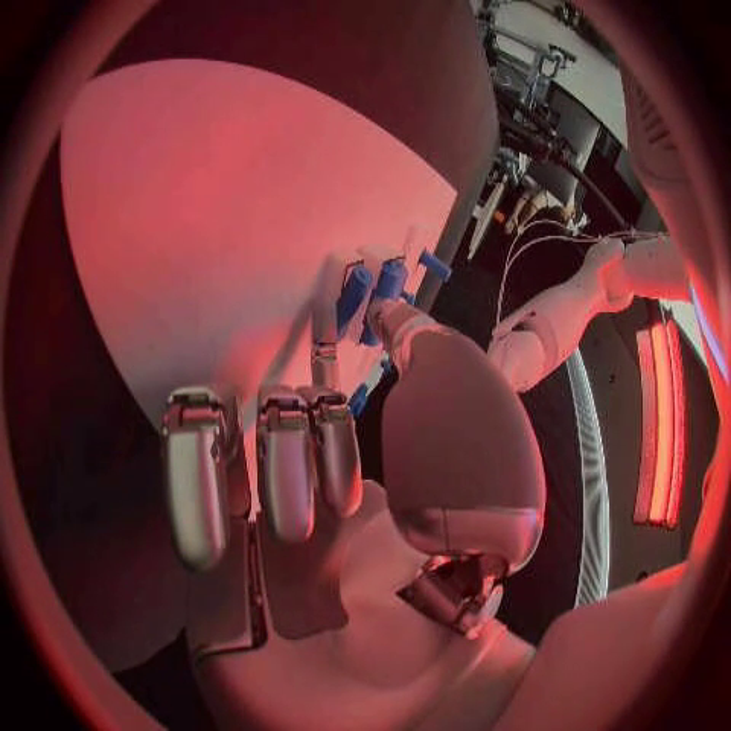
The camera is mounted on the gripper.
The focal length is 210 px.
Report the depth value at the spot at column 431, row 143. Roughly is fine.
=> 5 in or so.
Report the depth value at the spot at column 453, row 172. Roughly is fine.
=> 8 in or so.
Report the depth value at the spot at column 274, row 291. Roughly is fine.
=> 4 in or so.
Report the depth value at the spot at column 410, row 224. Roughly is fine.
=> 7 in or so.
Report the depth value at the spot at column 248, row 370. Roughly is fine.
=> 4 in or so.
Report the depth value at the spot at column 363, row 329. Roughly is fine.
=> 7 in or so.
Kindly provide the distance between the spot at column 453, row 172 and the spot at column 410, row 224. Roughly is fine.
=> Approximately 5 in.
